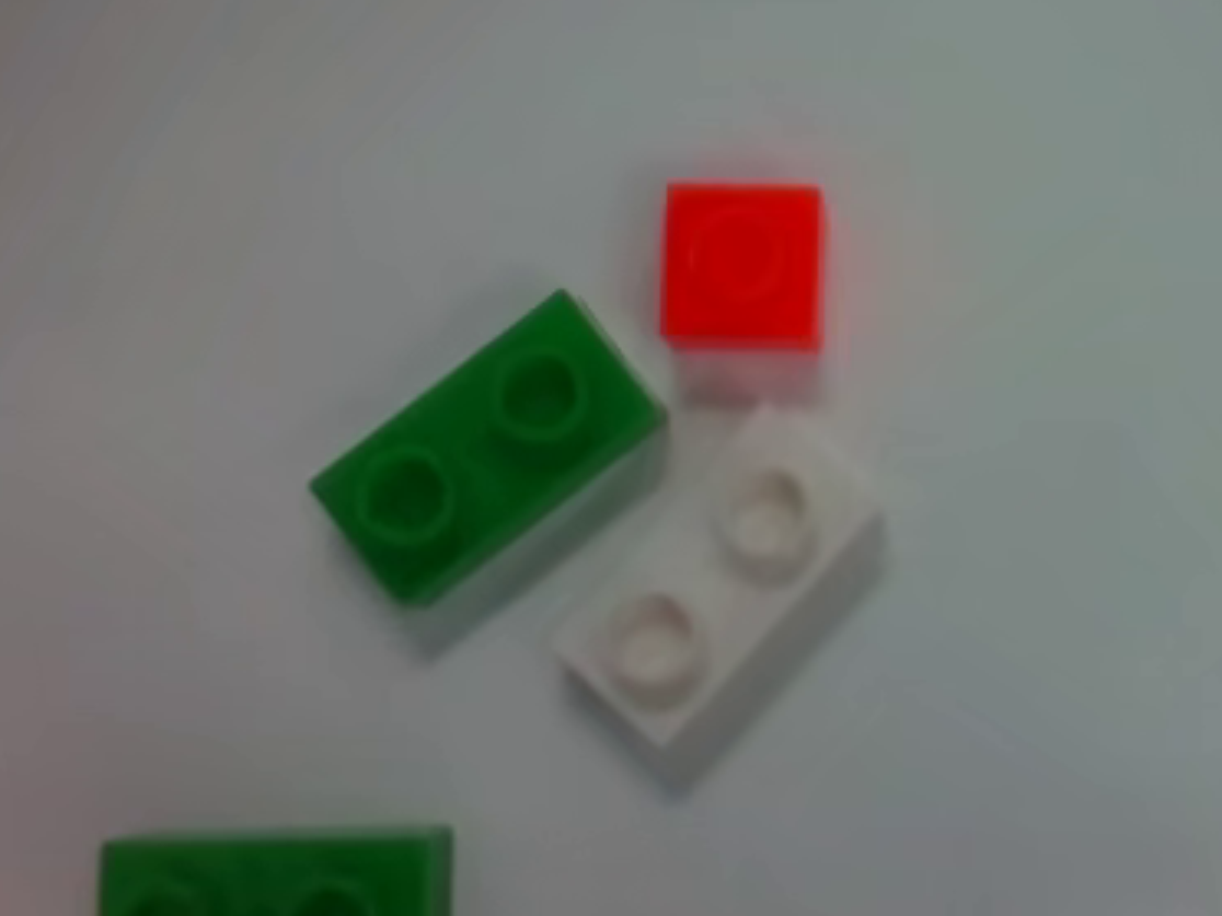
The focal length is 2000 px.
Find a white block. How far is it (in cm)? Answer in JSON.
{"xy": [721, 582], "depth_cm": 19.0}
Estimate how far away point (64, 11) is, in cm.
20.8
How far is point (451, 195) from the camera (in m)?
0.205
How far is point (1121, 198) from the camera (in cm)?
20.3
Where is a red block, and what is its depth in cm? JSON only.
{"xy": [740, 261], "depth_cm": 19.5}
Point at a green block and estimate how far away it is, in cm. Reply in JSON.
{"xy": [487, 444], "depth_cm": 19.3}
